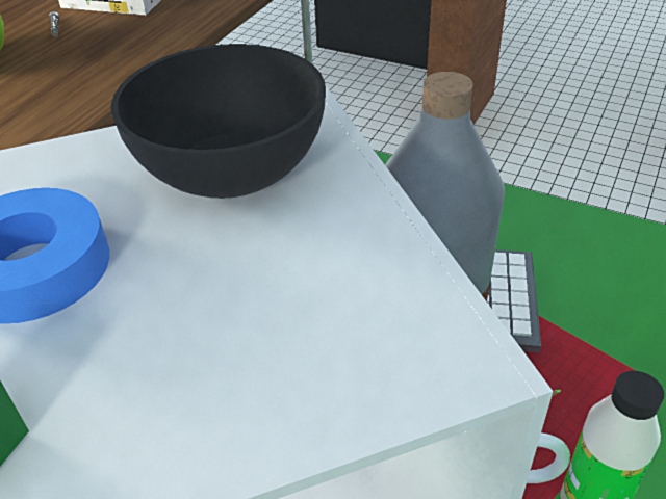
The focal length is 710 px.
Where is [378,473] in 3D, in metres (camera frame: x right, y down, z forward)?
(0.035, 0.172, 0.545)

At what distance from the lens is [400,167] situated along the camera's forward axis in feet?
1.51

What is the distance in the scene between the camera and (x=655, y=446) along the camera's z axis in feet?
1.56

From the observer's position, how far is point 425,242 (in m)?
0.33

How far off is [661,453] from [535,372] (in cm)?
39.5

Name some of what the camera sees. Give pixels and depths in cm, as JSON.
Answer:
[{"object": "bowl", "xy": [221, 116], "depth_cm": 39.0}, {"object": "bottle", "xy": [616, 441], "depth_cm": 47.3}]

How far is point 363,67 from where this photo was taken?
8.939ft

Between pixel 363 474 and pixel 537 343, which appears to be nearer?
pixel 363 474

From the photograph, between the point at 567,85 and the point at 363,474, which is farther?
the point at 567,85

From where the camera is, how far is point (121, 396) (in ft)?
0.88

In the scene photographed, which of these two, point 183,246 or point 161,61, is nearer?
point 183,246

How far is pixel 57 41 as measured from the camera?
674 millimetres

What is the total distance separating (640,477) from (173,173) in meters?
0.39

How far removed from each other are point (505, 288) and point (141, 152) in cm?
47.8

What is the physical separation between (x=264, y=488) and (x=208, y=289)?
99 millimetres

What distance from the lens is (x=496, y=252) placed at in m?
0.76

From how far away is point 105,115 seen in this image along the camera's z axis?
0.57 m

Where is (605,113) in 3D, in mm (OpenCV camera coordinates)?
(929, -464, 2424)
